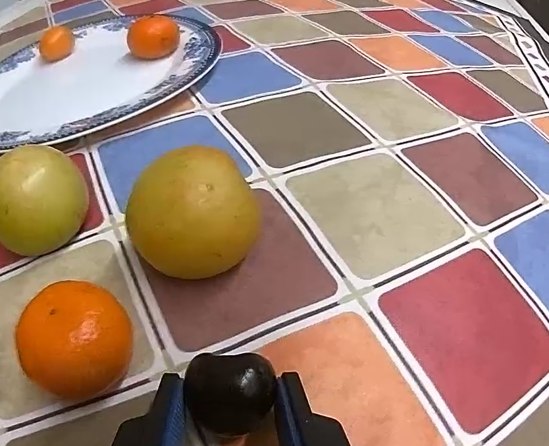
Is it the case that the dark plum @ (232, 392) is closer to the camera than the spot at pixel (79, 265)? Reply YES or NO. YES
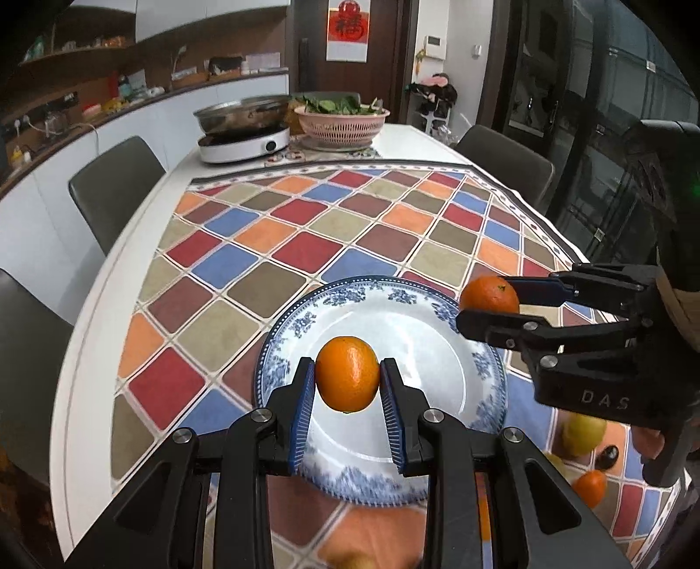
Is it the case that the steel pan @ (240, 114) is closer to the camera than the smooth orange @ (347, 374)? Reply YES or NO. NO
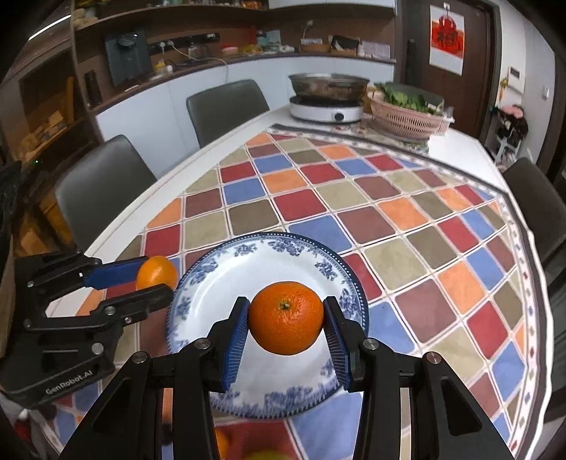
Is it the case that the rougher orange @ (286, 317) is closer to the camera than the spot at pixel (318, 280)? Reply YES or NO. YES
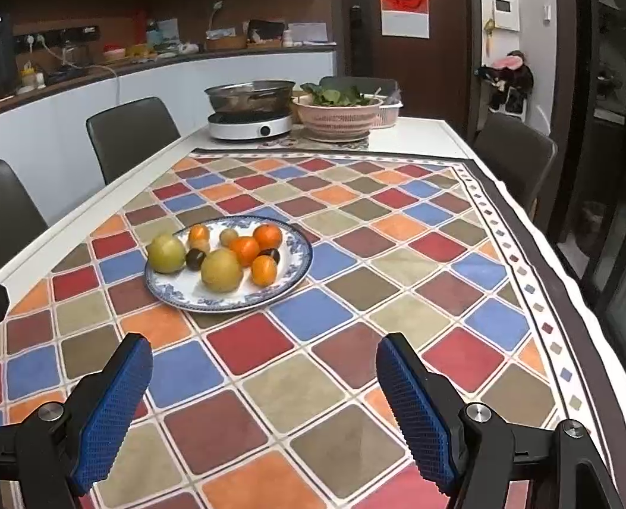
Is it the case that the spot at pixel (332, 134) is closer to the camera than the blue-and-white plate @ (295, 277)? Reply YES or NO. NO
